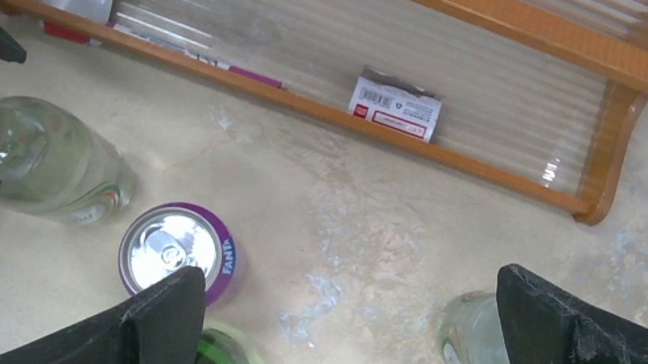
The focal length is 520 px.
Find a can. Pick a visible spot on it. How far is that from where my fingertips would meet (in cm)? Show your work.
Where the fingertips would meet: at (350, 274), depth ≈ 15.0 cm
Can: at (177, 235), depth ≈ 28.7 cm
Forward = object depth − fingertip depth = 28.7 − 15.0 = 13.7 cm
Right of the fingertips ≈ -9.7 cm
Down from the fingertips ≈ -0.7 cm
Distance = √(forward² + right² + down²) = √(13.7² + (-9.7)² + (-0.7)²) = 16.8 cm
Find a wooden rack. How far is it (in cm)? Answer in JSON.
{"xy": [640, 74], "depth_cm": 27.8}
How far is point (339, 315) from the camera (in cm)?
40.3
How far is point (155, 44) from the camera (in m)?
0.386
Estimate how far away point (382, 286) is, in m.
0.409
